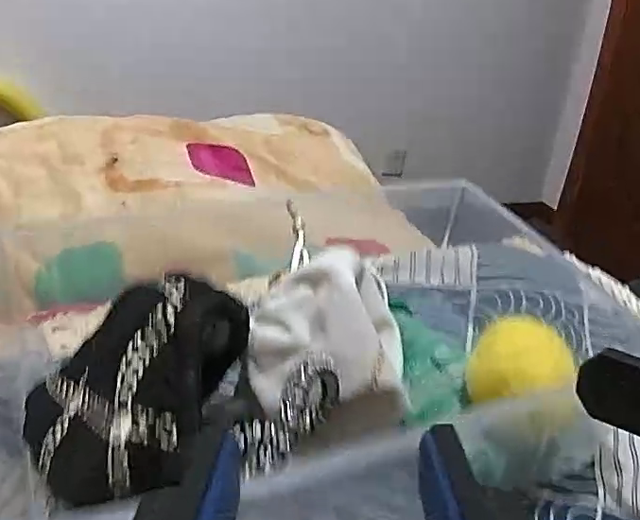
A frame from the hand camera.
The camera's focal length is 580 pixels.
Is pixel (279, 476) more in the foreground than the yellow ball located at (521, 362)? yes
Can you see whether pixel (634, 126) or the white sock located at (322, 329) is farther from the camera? pixel (634, 126)
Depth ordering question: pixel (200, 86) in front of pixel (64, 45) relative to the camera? no
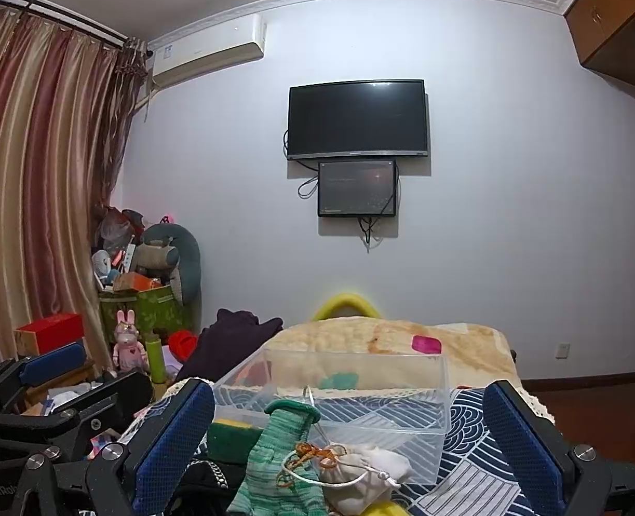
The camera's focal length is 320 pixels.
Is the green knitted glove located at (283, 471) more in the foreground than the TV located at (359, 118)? yes
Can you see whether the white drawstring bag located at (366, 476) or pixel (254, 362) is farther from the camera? pixel (254, 362)
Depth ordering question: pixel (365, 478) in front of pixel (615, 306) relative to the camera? yes
